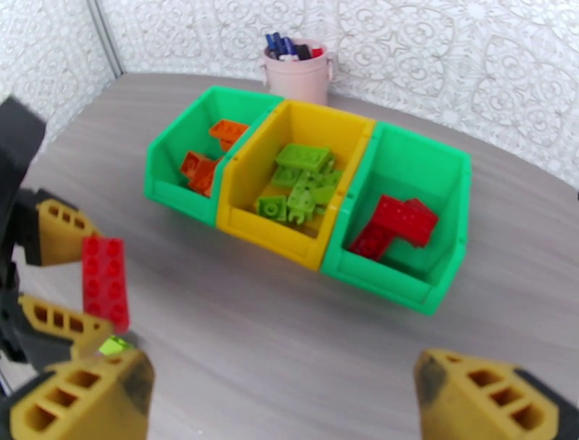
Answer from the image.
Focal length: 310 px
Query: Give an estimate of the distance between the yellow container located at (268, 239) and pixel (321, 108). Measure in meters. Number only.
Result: 0.173
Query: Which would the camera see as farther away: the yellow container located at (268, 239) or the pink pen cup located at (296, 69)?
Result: pink pen cup
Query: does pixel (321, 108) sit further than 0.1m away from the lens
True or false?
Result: True.
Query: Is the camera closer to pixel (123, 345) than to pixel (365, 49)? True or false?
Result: True.
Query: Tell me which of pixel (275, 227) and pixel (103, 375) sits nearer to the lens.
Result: pixel (103, 375)
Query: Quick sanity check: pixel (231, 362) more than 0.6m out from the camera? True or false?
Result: False.
